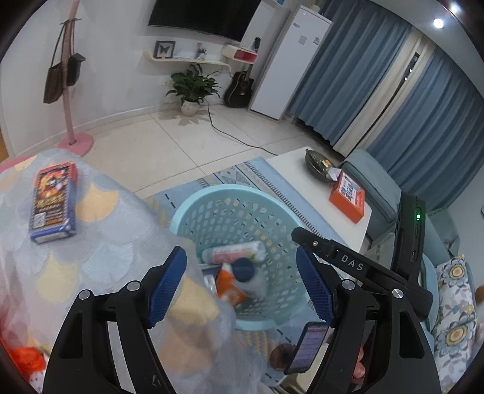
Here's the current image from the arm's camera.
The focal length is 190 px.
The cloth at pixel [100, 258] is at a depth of 5.1 inches.
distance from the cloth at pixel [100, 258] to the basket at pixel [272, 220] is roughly 13.4 inches
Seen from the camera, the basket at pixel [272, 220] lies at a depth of 15.9 inches.
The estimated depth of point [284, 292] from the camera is 13.2 inches.
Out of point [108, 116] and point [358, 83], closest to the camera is point [108, 116].
